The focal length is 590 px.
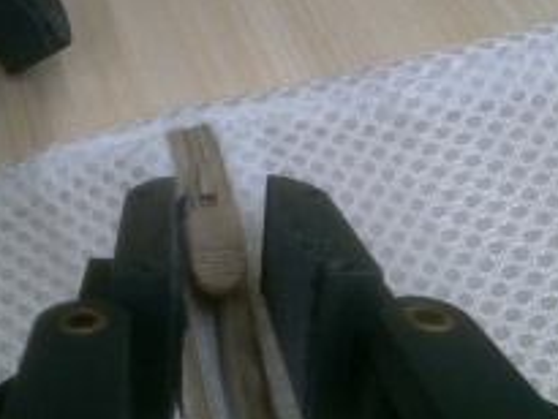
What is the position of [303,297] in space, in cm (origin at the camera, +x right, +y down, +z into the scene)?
(0.3, 1.1, 7.8)

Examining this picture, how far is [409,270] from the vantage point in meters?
0.124

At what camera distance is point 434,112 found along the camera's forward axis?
136 millimetres

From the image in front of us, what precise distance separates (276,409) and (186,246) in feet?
0.120

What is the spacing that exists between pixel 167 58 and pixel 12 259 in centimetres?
5.9

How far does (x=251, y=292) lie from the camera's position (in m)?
0.101

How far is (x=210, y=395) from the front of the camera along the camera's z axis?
0.112 metres

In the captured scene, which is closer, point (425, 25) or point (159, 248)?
point (159, 248)

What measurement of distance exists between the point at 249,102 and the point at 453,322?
7.7 centimetres

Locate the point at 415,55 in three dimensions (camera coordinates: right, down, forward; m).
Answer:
(0.030, -0.035, 0.141)

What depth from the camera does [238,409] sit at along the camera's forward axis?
111 millimetres

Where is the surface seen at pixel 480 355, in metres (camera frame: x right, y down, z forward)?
(0.020, 0.015, 0.066)

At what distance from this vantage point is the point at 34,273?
108 mm

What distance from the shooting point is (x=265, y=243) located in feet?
0.311

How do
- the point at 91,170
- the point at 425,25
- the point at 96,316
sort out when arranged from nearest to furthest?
the point at 96,316 → the point at 91,170 → the point at 425,25

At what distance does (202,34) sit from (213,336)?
0.076 meters

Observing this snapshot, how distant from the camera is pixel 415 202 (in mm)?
129

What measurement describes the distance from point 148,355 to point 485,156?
0.090 meters

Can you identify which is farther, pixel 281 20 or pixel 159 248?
pixel 281 20

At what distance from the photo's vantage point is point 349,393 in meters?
0.078

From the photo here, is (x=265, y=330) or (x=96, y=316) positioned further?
(x=265, y=330)

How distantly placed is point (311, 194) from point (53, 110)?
7.2 cm

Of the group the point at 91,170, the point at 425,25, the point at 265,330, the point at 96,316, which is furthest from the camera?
the point at 425,25
